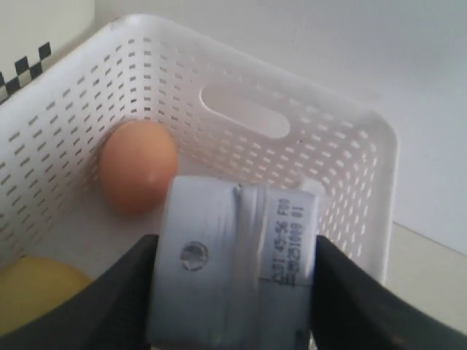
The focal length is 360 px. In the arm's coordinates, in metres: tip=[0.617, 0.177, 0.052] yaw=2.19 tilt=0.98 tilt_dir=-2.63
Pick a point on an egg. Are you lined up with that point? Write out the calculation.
Egg: at (137, 166)
Going straight down, the gripper lands at: (236, 261)
Gap right in the picture ≈ -0.043 m
Gap up in the picture ≈ 0.065 m
Picture right, in the arm's axes = (cos(yaw), sin(yaw)) = (cos(2.19), sin(2.19)) = (-0.580, 0.814)
Picture up, in the arm's axes = (-sin(yaw), cos(yaw)) = (-0.814, -0.580)
Move = gap right × picture right + gap up × picture up = -0.043 × (-0.580, 0.814) + 0.065 × (-0.814, -0.580) = (-0.028, -0.073) m
New position = tip + move = (0.617, 0.177) + (-0.028, -0.073) = (0.589, 0.104) m
Distance to move = √((-0.028)² + (-0.073)²) = 0.078 m
Lined up (within 0.02 m)? 0.078 ≥ 0.02, so no
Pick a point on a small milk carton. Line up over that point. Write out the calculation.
Small milk carton: at (220, 292)
Going straight down, the gripper lands at: (236, 261)
Gap right in the picture ≈ -0.009 m
Gap up in the picture ≈ -0.017 m
Picture right, in the arm's axes = (cos(yaw), sin(yaw)) = (cos(2.19), sin(2.19)) = (-0.580, 0.814)
Picture up, in the arm's axes = (-sin(yaw), cos(yaw)) = (-0.814, -0.580)
Move = gap right × picture right + gap up × picture up = -0.009 × (-0.580, 0.814) + (-0.017) × (-0.814, -0.580) = (0.019, 0.003) m
New position = tip + move = (0.617, 0.177) + (0.019, 0.003) = (0.636, 0.180) m
Distance to move = √(0.019² + 0.003²) = 0.019 m
Already lined up (within 0.02 m)? 0.019 < 0.02, so yes
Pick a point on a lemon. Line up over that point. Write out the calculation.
Lemon: at (36, 292)
Going straight down, the gripper lands at: (236, 261)
Gap right in the picture ≈ -0.066 m
Gap up in the picture ≈ -0.007 m
Picture right, in the arm's axes = (cos(yaw), sin(yaw)) = (cos(2.19), sin(2.19)) = (-0.580, 0.814)
Picture up, in the arm's axes = (-sin(yaw), cos(yaw)) = (-0.814, -0.580)
Move = gap right × picture right + gap up × picture up = -0.066 × (-0.580, 0.814) + (-0.007) × (-0.814, -0.580) = (0.044, -0.050) m
New position = tip + move = (0.617, 0.177) + (0.044, -0.050) = (0.661, 0.127) m
Distance to move = √(0.044² + (-0.050)²) = 0.067 m
Already lined up (within 0.02 m)? 0.067 ≥ 0.02, so no
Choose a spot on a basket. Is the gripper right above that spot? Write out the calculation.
Basket: at (241, 73)
Going straight down, the gripper lands at: (236, 261)
Gap right in the picture ≈ 0.003 m
Gap up in the picture ≈ 0.100 m
Picture right, in the arm's axes = (cos(yaw), sin(yaw)) = (cos(2.19), sin(2.19)) = (-0.580, 0.814)
Picture up, in the arm's axes = (-sin(yaw), cos(yaw)) = (-0.814, -0.580)
Move = gap right × picture right + gap up × picture up = 0.003 × (-0.580, 0.814) + 0.100 × (-0.814, -0.580) = (-0.083, -0.056) m
New position = tip + move = (0.617, 0.177) + (-0.083, -0.056) = (0.534, 0.121) m
Distance to move = √((-0.083)² + (-0.056)²) = 0.100 m
Lined up (within 0.02 m)? 0.100 ≥ 0.02, so no
